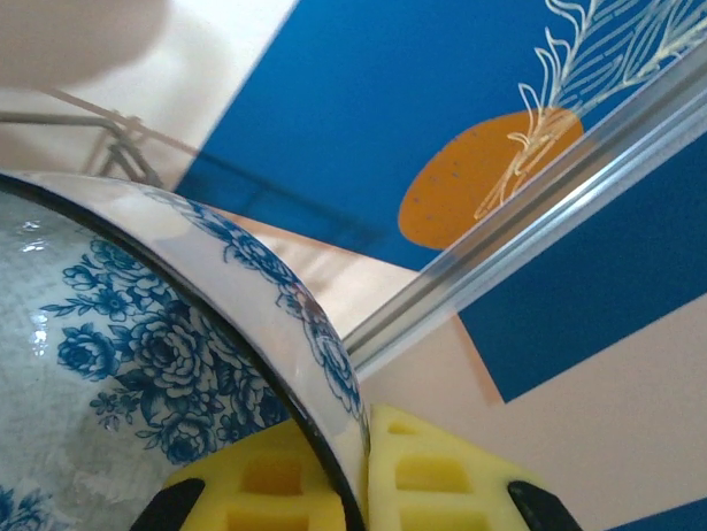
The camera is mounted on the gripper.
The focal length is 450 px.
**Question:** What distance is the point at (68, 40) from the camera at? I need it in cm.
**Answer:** The distance from the camera to the point at (68, 40) is 19 cm.

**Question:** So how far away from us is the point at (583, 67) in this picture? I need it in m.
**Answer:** The estimated depth of the point at (583, 67) from the camera is 0.30 m.

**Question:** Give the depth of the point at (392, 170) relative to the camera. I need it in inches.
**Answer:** From the lens, the point at (392, 170) is about 13 in away.

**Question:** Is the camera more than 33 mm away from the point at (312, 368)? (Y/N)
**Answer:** Y

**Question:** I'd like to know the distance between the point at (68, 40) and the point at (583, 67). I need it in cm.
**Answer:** Taking depth into account, the point at (68, 40) and the point at (583, 67) are 30 cm apart.

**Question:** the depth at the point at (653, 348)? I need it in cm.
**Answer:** Measured from the camera, the point at (653, 348) is 33 cm away.

